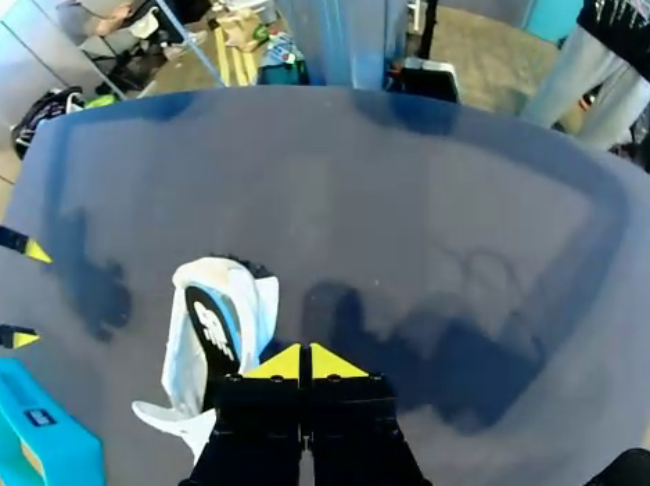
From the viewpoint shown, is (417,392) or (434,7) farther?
(434,7)

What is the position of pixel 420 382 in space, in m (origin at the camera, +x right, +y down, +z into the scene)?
(0.109, 0.158, 0.292)

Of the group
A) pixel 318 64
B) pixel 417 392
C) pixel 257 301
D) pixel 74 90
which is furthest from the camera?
pixel 74 90

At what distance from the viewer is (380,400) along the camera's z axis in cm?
7.8

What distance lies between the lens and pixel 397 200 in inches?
13.74

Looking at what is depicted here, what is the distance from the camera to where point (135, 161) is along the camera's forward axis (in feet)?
1.366

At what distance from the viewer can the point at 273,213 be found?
0.361 meters

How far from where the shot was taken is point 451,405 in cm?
28.0

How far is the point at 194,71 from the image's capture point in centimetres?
152.6

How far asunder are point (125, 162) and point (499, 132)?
2.028ft

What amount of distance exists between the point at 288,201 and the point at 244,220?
0.062 meters

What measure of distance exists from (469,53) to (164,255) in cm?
186.3

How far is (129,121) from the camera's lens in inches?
17.64

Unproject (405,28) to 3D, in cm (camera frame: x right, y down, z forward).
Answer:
(23.4, -58.9, 63.0)

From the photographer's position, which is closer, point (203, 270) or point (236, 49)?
point (203, 270)

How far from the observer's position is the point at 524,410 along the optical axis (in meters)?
0.262

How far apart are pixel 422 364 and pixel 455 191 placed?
0.700 ft
